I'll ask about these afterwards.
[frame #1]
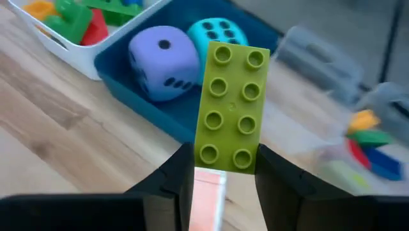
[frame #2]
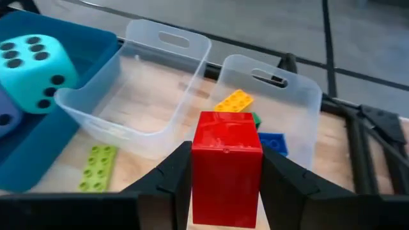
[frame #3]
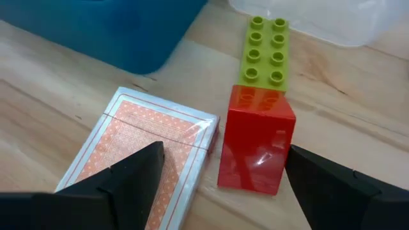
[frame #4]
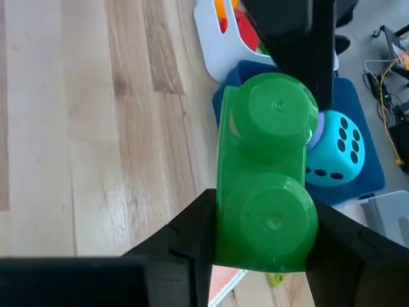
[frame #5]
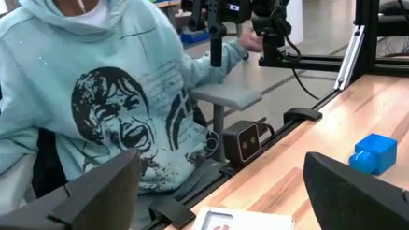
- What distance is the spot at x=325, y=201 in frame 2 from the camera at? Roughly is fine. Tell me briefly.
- 0.05 meters or so.
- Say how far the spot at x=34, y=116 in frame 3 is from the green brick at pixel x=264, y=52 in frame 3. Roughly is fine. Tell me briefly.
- Straight line: 0.17 meters.
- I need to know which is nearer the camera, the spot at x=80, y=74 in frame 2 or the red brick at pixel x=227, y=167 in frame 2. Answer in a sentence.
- I'd say the red brick at pixel x=227, y=167 in frame 2.
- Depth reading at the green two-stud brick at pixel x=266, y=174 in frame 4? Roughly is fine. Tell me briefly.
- 0.08 meters.
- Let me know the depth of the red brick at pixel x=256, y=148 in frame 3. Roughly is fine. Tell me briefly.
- 0.10 meters or so.
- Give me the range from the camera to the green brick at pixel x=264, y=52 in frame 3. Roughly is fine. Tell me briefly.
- 0.15 meters from the camera.
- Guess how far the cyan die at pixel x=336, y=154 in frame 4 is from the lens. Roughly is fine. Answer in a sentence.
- The cyan die at pixel x=336, y=154 in frame 4 sits about 0.33 meters away.
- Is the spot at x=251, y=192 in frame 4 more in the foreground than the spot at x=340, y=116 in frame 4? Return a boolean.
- true
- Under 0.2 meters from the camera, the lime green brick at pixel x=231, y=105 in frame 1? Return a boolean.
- true
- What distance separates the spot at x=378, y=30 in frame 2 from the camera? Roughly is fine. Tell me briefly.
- Looks like 2.32 meters.
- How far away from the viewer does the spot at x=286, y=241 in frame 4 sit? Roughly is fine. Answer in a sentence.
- The spot at x=286, y=241 in frame 4 sits about 0.07 meters away.
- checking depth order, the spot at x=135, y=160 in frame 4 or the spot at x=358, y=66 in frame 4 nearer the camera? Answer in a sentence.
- I'd say the spot at x=135, y=160 in frame 4.
